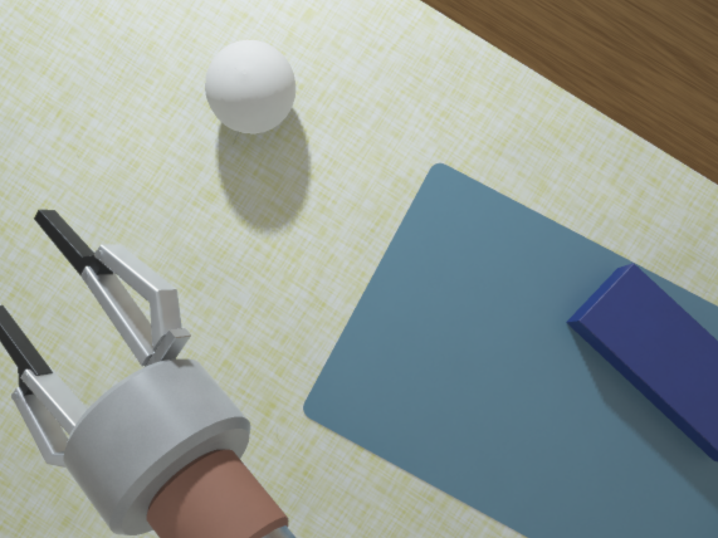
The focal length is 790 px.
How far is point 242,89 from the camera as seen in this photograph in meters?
0.56

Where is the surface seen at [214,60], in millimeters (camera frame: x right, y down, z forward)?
(-103, -148, 570)

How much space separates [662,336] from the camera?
567 millimetres

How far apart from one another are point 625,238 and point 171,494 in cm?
40.4

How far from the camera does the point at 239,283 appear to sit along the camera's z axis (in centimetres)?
60.7

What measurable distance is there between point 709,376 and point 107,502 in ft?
1.37

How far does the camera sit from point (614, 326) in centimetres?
56.8

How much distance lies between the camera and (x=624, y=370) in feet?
1.91

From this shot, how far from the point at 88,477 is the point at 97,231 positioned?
289 mm

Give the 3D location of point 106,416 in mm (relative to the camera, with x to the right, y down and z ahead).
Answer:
(-116, 68, 360)

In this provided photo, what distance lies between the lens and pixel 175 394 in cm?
36.9

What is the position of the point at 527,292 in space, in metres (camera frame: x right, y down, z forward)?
(0.128, 0.018, 0.606)

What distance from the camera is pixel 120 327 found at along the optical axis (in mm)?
394

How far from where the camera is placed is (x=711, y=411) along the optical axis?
0.56m

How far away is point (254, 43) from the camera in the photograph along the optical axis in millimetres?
569

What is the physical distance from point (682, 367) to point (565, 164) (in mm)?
174
